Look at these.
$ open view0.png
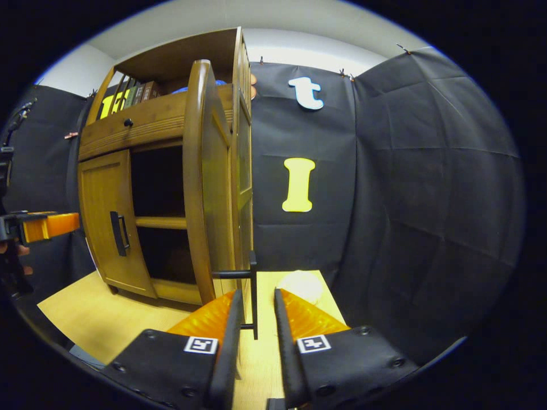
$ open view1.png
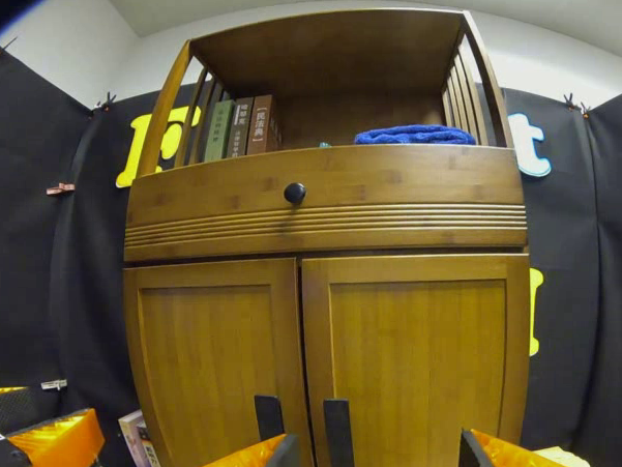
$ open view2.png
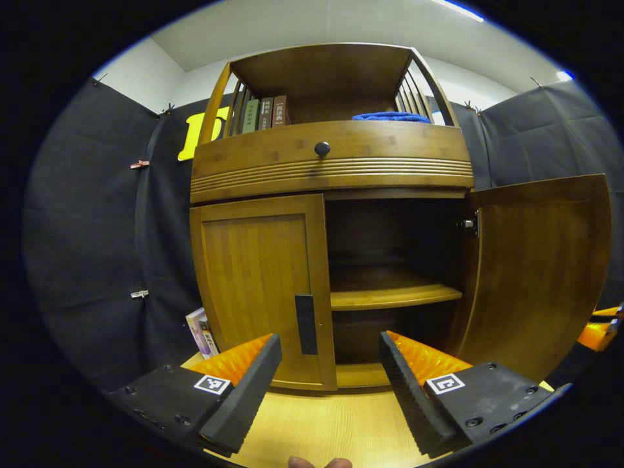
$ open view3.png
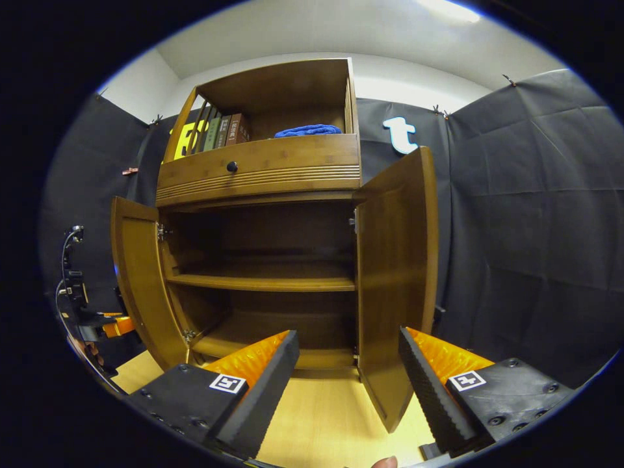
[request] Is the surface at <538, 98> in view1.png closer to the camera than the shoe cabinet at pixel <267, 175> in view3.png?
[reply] no
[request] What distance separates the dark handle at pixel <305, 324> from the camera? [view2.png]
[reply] 33.9 centimeters
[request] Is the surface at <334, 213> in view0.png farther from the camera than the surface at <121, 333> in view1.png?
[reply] yes
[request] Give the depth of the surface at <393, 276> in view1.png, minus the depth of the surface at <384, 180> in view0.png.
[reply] -45.7 centimeters
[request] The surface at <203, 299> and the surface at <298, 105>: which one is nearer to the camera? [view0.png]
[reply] the surface at <203, 299>
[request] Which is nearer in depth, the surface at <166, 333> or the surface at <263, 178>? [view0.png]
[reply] the surface at <166, 333>
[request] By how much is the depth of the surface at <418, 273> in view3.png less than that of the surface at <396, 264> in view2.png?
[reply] 48.9 centimeters
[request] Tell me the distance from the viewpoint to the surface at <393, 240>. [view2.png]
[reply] 67.9 centimeters
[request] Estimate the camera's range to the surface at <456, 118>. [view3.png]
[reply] 90.3 centimeters
